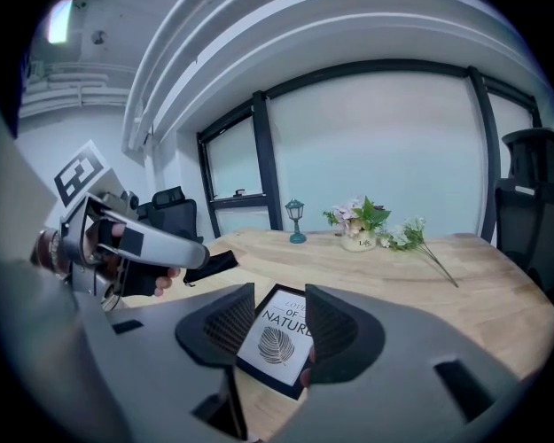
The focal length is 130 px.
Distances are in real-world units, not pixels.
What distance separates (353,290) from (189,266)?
1.085 feet

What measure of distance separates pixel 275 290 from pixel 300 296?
0.213ft

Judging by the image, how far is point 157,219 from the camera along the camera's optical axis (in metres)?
1.05

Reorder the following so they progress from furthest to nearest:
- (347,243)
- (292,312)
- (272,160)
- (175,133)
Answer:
(175,133) → (272,160) → (347,243) → (292,312)

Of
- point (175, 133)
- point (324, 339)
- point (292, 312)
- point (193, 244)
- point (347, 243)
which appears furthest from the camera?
point (175, 133)

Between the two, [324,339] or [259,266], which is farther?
[259,266]

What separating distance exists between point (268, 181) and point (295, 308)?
90.2 centimetres

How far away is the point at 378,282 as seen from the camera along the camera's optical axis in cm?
26.9

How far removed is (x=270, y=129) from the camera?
953 mm

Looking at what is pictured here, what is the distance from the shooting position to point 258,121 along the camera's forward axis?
34.91 inches

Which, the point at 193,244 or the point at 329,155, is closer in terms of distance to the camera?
the point at 193,244

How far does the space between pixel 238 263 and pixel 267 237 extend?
24.6cm

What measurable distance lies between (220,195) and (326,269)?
4.809ft

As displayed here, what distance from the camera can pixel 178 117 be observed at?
102.5 centimetres

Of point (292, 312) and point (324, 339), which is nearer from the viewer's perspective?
point (324, 339)

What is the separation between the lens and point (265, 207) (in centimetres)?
116.1

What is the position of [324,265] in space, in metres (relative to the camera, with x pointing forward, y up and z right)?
(0.387, -0.135, 0.147)

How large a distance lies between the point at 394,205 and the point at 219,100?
1.51 m

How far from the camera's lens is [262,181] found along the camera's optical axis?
102.0 cm

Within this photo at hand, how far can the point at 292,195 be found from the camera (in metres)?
1.04

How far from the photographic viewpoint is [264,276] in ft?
1.25

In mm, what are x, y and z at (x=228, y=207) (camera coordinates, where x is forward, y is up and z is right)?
(1396, 149, -529)

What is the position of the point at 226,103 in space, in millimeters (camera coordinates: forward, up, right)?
(872, 1008, -433)
